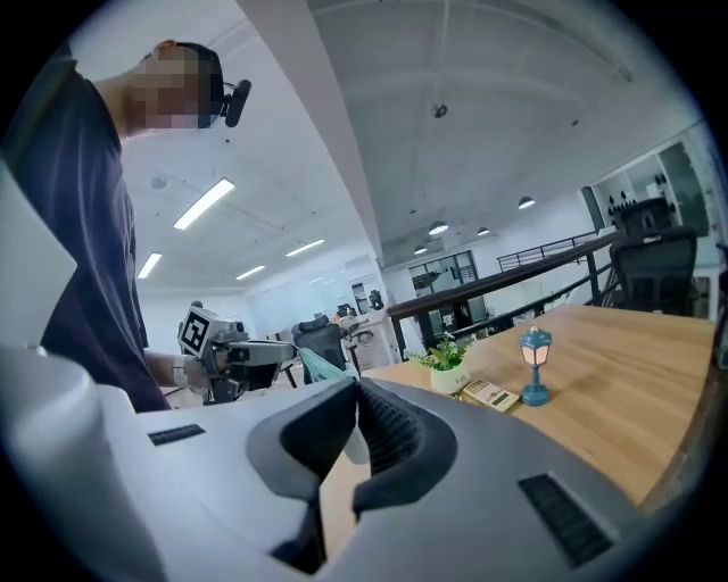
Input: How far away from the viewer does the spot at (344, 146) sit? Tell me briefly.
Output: Depth: 3.2 feet.
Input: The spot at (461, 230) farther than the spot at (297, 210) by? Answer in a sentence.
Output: The spot at (461, 230) is farther by 5.7 feet.
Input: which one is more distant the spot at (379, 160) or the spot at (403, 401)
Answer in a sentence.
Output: The spot at (379, 160) is the farther one.
